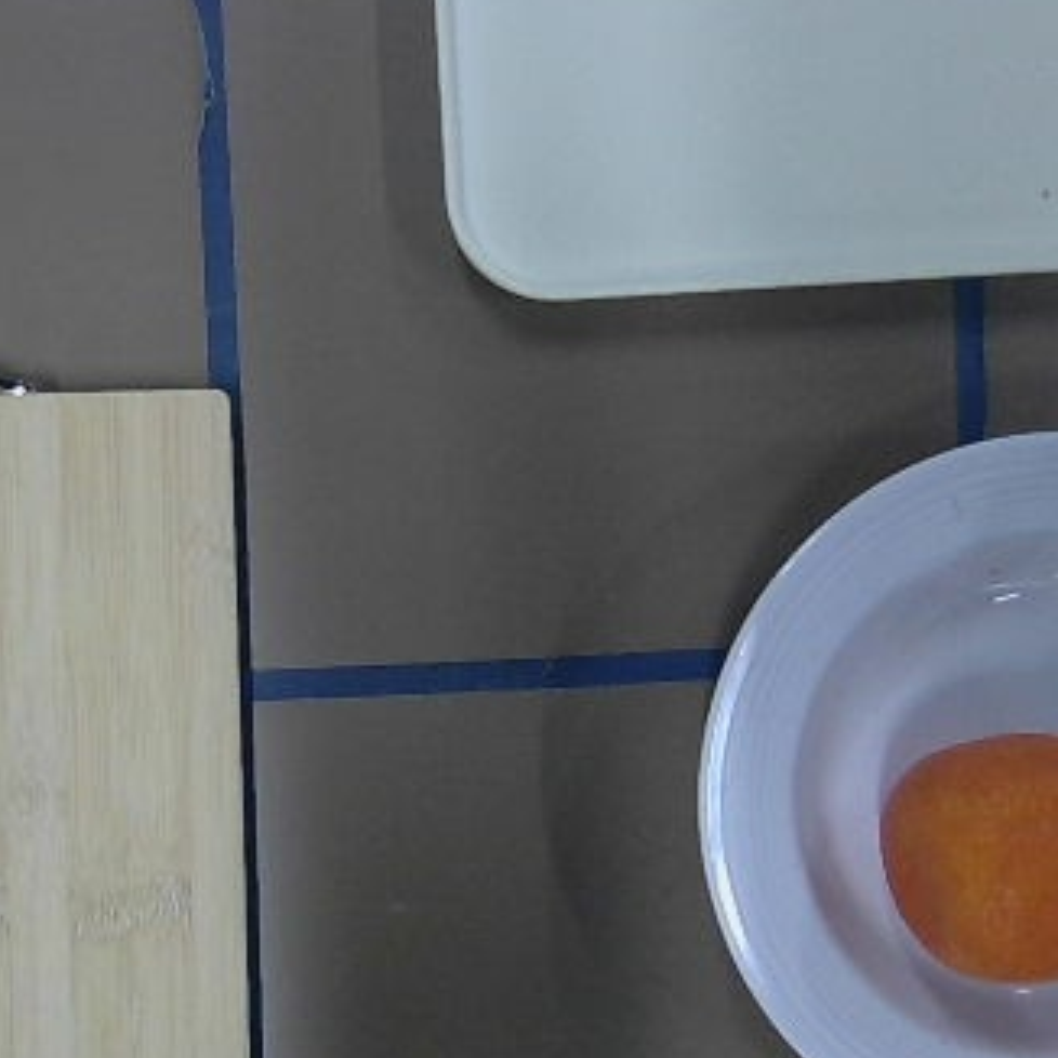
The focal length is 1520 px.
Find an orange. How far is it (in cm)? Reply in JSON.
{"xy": [1020, 838], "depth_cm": 43.8}
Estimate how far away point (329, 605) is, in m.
0.484
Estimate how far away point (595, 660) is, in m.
0.486
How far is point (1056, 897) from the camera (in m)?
0.434
